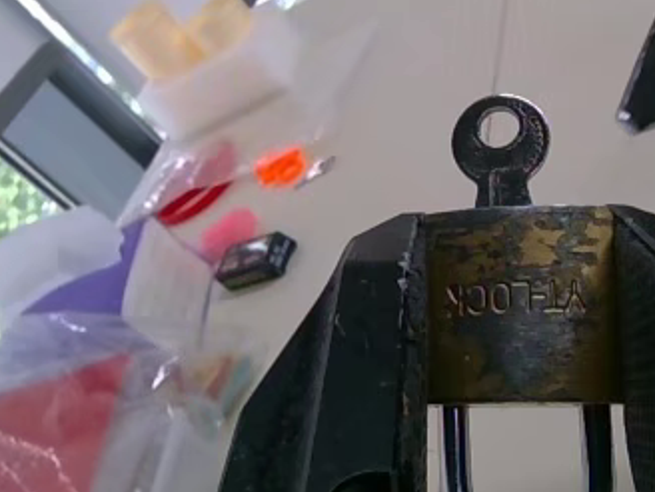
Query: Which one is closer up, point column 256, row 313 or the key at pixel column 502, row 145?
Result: Should be the key at pixel column 502, row 145.
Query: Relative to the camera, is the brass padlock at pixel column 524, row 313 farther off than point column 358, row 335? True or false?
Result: true
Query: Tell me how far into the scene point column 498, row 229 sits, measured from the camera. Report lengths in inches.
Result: I'd say 3.7 inches.
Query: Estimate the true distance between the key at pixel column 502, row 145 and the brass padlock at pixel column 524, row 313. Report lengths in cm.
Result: Approximately 2.6 centimetres.
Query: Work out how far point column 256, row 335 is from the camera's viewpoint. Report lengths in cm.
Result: I'd say 44.2 centimetres.
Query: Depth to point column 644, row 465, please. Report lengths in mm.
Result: Point column 644, row 465 sits about 79 millimetres away.
